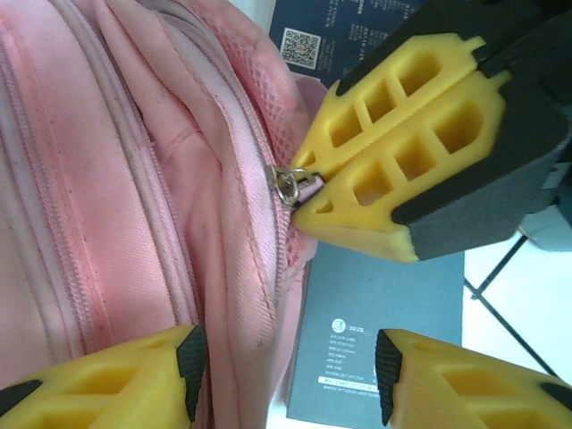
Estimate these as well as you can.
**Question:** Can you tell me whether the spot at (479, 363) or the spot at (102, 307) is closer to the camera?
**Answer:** the spot at (479, 363)

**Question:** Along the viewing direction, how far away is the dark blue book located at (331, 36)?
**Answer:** 236 mm

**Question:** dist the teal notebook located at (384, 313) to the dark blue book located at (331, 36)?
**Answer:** 181 mm

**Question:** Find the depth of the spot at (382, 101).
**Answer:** 102 mm

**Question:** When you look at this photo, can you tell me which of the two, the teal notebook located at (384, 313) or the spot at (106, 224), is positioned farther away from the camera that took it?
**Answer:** the teal notebook located at (384, 313)

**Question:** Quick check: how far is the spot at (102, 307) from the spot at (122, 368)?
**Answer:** 46 mm

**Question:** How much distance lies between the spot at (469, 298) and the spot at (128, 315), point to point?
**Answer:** 195 mm

